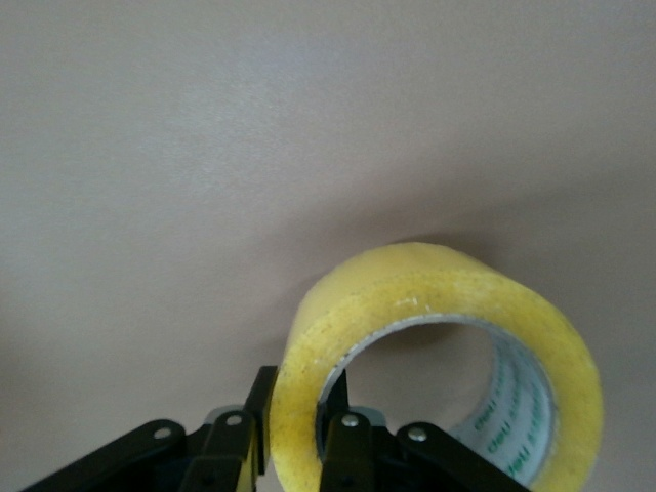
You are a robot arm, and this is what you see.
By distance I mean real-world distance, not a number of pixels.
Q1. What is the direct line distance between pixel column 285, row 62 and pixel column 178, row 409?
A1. about 19.8cm

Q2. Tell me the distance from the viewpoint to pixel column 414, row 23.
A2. about 18.4cm

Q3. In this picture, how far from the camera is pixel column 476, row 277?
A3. about 12.4cm

